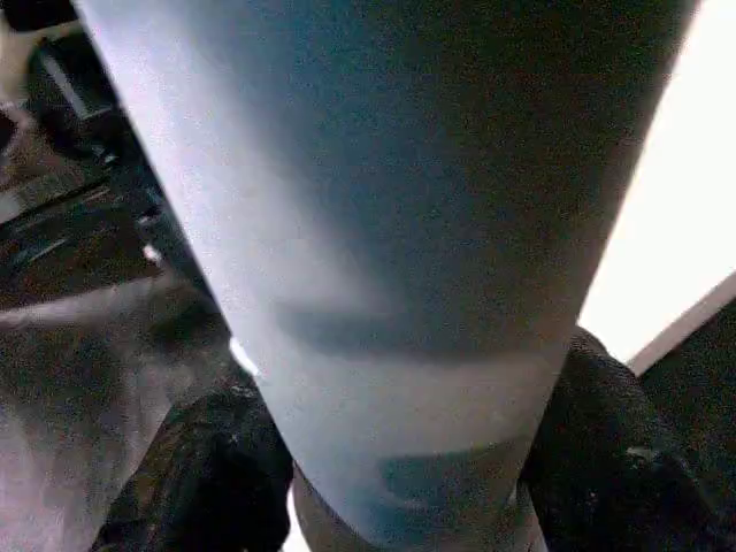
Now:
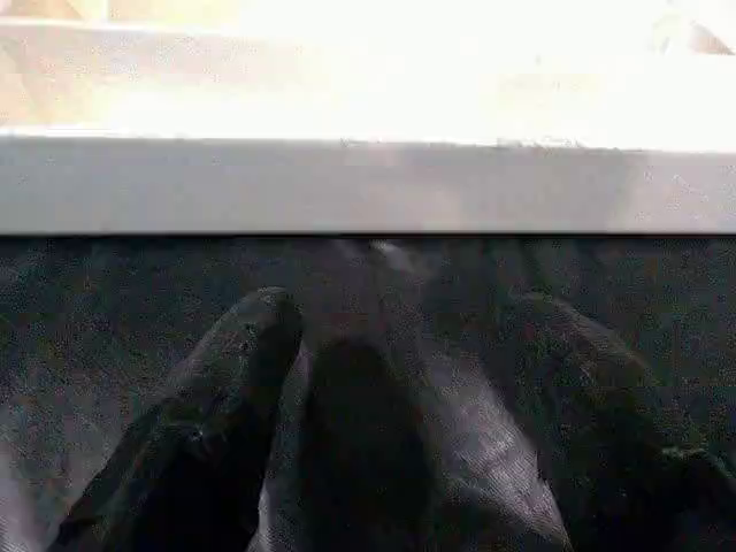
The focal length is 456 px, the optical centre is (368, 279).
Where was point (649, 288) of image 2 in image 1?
out of view
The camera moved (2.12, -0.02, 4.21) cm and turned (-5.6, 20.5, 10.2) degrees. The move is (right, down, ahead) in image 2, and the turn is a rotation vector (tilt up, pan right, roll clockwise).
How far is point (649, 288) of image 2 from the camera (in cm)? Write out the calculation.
In image 1: out of view, so can't triangulate
Estimated depth ≈ 16.2 cm
